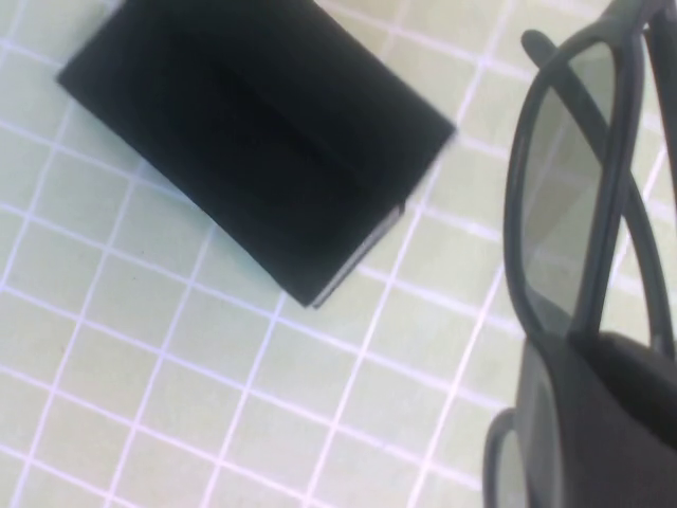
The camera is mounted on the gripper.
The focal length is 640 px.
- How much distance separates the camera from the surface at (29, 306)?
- 13.4 in.
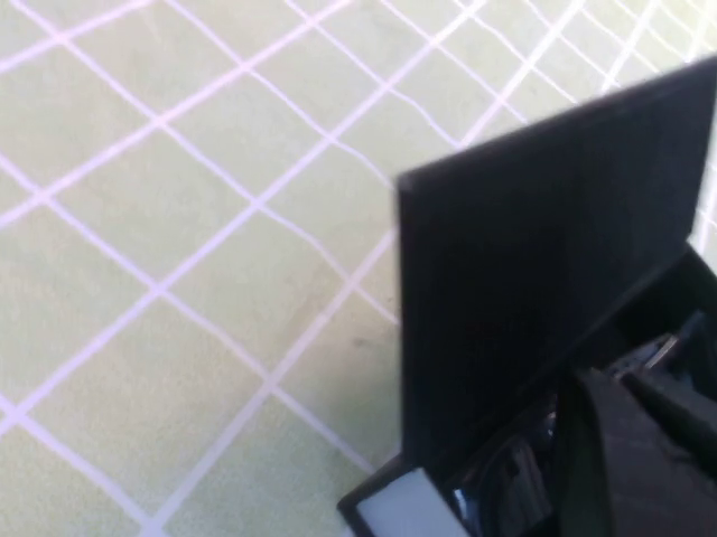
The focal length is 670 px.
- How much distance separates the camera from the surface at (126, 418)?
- 6.3 in.
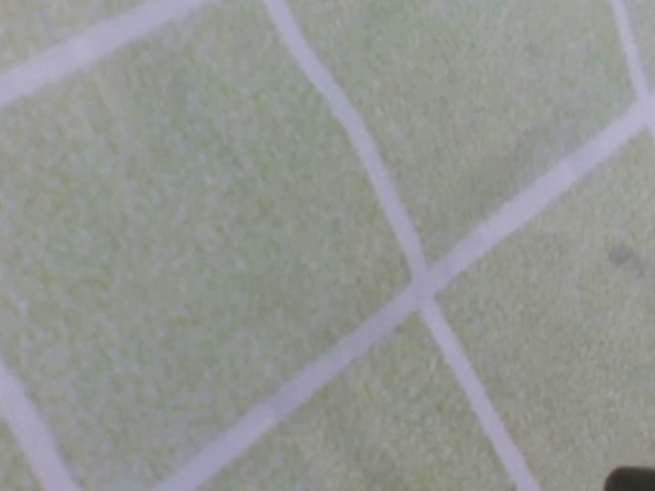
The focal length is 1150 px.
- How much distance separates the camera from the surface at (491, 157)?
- 5.4 in.
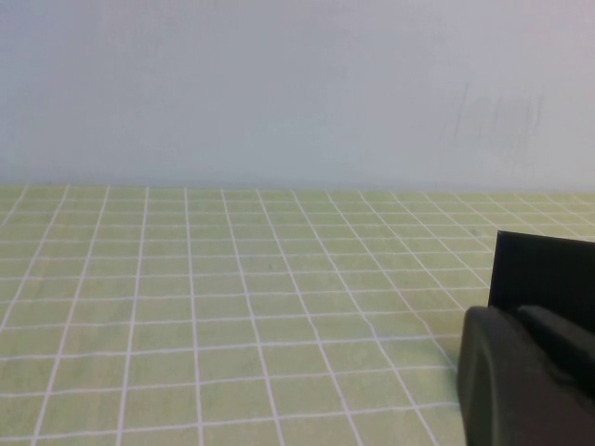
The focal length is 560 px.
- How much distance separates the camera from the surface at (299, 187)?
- 31.1 in.
